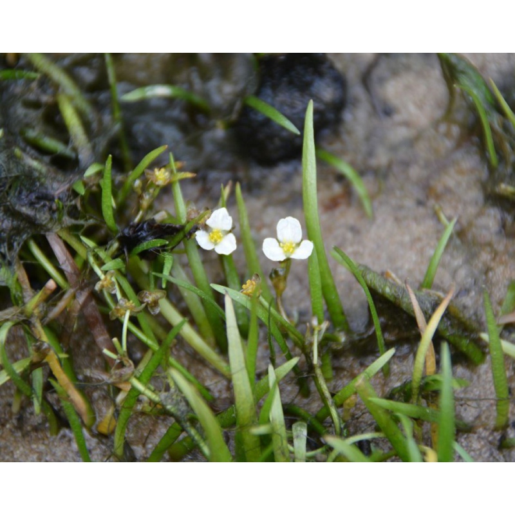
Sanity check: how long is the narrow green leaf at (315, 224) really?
~1.8 inches
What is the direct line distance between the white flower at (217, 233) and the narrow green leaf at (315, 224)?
~0.8 inches
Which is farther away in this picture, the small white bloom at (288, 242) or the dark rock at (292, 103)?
the dark rock
